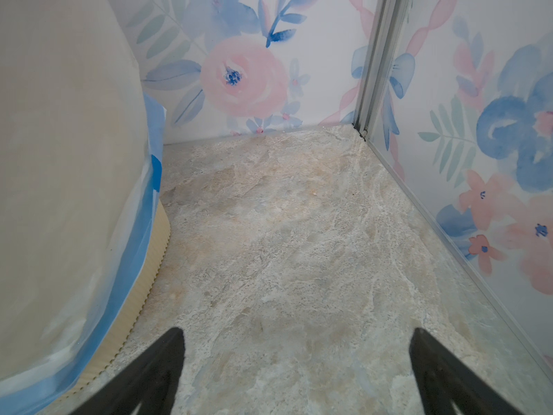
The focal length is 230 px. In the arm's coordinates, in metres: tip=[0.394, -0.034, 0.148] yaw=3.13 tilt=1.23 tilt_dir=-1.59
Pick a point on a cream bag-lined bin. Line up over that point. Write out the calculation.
Cream bag-lined bin: at (55, 180)
Where the gripper would land: (297, 396)
Offset right in the image ~ -0.129 m
Offset up in the image ~ 0.062 m
Image right, in the arm's axes = (cos(yaw), sin(yaw)) = (cos(3.13), sin(3.13)) = (-1.000, 0.012)
Image up, in the arm's axes = (-sin(yaw), cos(yaw)) = (-0.012, -1.000)
Move = offset right * image right + offset up * image up = -0.129 * (-1.000, 0.012) + 0.062 * (-0.012, -1.000) = (0.128, -0.064) m
New position = tip + move = (0.394, -0.034) + (0.128, -0.064) = (0.522, -0.098) m
Distance to move = sqrt(0.128**2 + (-0.064)**2) = 0.143 m
Lined up to begin with (within 0.02 m)? 0.143 >= 0.02, so no
